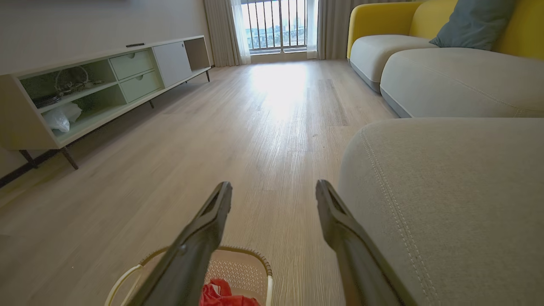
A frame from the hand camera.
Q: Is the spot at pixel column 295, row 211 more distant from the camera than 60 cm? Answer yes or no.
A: yes
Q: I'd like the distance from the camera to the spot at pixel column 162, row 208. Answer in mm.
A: approximately 795 mm
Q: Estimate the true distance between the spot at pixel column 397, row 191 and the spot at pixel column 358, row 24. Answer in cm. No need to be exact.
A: approximately 261 cm
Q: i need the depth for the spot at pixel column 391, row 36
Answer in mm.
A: approximately 1797 mm
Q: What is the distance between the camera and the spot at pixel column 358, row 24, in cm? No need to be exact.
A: approximately 229 cm
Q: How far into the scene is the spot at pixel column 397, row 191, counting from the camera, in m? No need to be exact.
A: approximately 0.29 m
